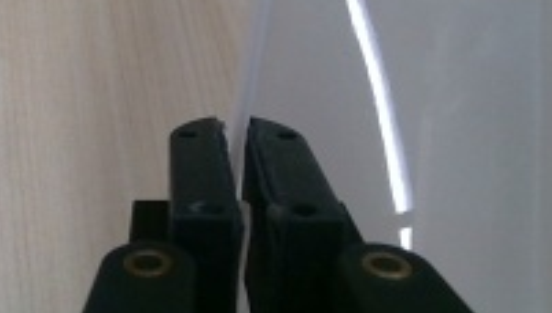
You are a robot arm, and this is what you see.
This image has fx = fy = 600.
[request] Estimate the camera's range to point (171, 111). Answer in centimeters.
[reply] About 16.4 centimeters
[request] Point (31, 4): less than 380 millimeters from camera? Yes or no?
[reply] Yes
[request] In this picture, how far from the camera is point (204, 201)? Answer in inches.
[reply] About 3.0 inches
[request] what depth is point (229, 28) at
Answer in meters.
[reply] About 0.178 meters
